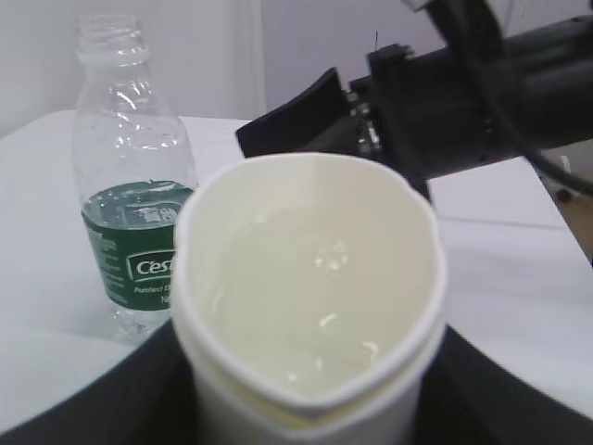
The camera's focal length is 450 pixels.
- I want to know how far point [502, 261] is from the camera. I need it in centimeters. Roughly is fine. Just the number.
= 32
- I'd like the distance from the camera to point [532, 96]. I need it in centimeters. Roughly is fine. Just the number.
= 20
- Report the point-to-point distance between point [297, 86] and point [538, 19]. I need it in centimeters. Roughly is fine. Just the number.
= 86
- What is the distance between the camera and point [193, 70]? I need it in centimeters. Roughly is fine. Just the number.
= 102
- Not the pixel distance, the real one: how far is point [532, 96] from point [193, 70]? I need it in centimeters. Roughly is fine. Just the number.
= 92
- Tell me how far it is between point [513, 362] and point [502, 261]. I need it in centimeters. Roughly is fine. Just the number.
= 9
